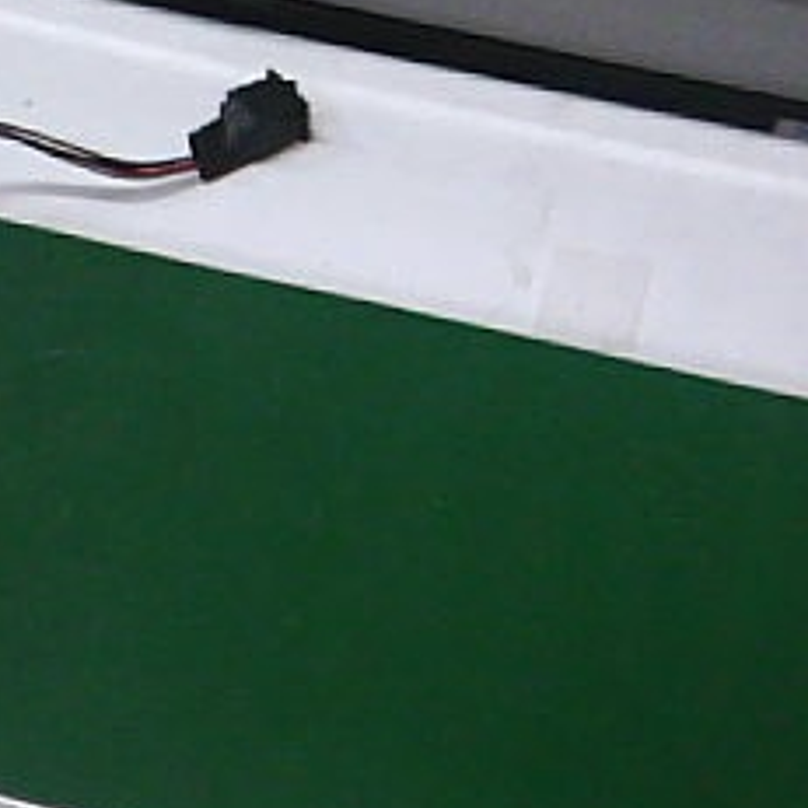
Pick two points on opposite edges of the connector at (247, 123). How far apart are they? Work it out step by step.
True size ≈ 3.9 cm
Opposite edges: (191, 152), (300, 97)
Apparent size = √((300 - 191)² + (152 - 97)²) = 122 px
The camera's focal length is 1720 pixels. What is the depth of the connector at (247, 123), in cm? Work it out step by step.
Depth = focal length × true size / apparent size = 1720 × 3.9 / 122 = 55.0 cm
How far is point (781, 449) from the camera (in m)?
0.392
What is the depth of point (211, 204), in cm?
53.3
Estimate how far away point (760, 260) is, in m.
0.525
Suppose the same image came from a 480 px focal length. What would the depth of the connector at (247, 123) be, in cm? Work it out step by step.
Depth = focal length × true size / apparent size = 480 × 3.9 / 122 = 15.3 cm
